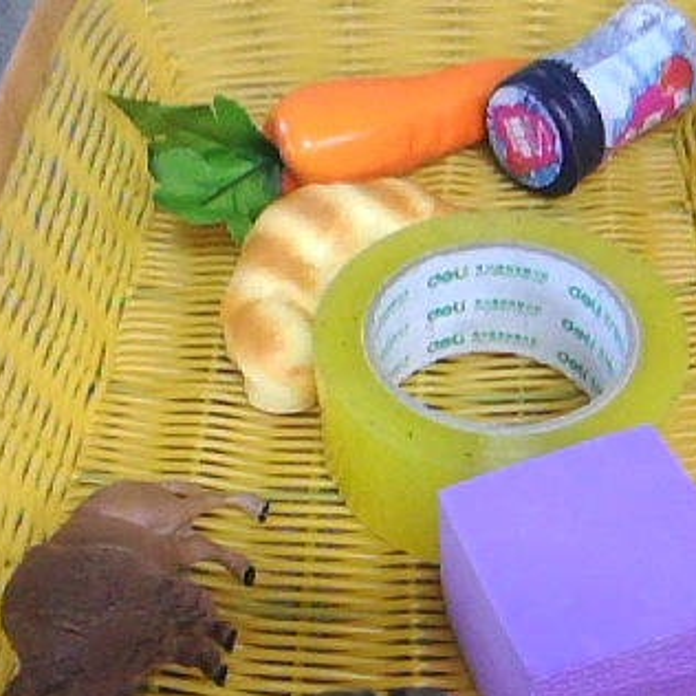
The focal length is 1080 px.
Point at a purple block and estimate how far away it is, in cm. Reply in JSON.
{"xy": [604, 604], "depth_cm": 24.6}
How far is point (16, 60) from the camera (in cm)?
36.9
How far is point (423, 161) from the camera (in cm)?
42.7
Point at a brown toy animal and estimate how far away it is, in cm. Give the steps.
Pixel: (102, 606)
Edges: (3, 595), (232, 642)
Span in pixels = sqrt((232 - 3)^2 + (642 - 595)^2) = 234 px
Physical span ≈ 6.1 cm
Distance = focal length * physical span / span in pixels = 1080 * 6.1 / 234 = 28.2 cm
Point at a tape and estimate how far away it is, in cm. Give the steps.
Pixel: (527, 285)
Edges: (324, 451), (638, 258)
Span in pixels = sqrt((638 - 324)^2 + (451 - 258)^2) = 369 px
Physical span ≈ 11.4 cm
Distance = focal length * physical span / span in pixels = 1080 * 11.4 / 369 = 33.4 cm
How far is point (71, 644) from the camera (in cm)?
27.4
